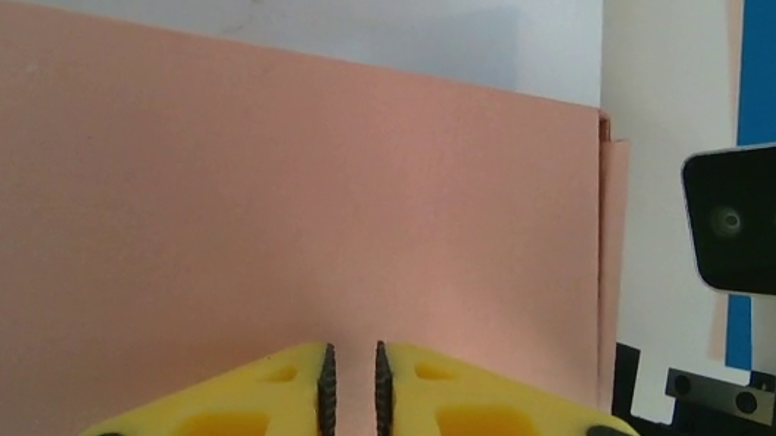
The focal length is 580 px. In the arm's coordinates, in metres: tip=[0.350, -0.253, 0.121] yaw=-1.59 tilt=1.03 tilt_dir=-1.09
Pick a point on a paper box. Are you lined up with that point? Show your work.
Paper box: at (126, 212)
Going straight down, the gripper lands at: (218, 334)
Offset right in the picture ≈ -0.013 m
Offset up in the picture ≈ 0.025 m
Picture right, in the arm's axes = (cos(yaw), sin(yaw)) = (cos(-1.59), sin(-1.59)) = (-0.019, -1.000)
Picture up, in the arm's axes = (-sin(yaw), cos(yaw)) = (1.000, -0.019)
Move = offset right × picture right + offset up × picture up = -0.013 × (-0.019, -1.000) + 0.025 × (1.000, -0.019) = (0.025, 0.013) m
New position = tip + move = (0.350, -0.253) + (0.025, 0.013) = (0.375, -0.240) m
Length of the move = √(0.025² + 0.013²) = 0.028 m
Lined up (within 0.02 m)? 0.028 ≥ 0.02, so no
